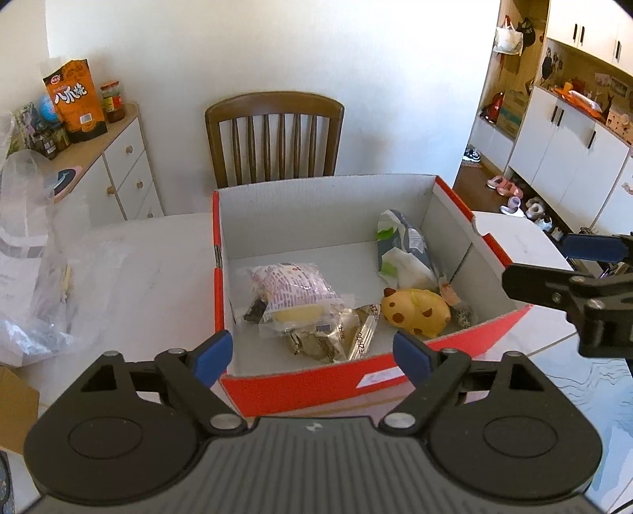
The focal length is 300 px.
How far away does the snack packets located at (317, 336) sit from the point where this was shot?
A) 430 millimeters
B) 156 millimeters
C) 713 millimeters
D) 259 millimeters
D) 259 millimeters
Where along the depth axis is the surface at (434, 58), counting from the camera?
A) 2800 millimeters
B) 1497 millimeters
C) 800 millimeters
C) 800 millimeters
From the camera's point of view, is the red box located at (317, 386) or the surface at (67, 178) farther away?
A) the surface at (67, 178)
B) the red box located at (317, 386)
A) the surface at (67, 178)
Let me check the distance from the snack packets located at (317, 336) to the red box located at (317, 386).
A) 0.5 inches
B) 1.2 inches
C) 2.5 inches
C) 2.5 inches
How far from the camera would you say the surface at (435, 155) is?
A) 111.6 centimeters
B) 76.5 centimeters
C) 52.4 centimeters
A) 111.6 centimeters
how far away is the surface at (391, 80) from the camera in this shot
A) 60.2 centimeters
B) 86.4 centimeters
B) 86.4 centimeters
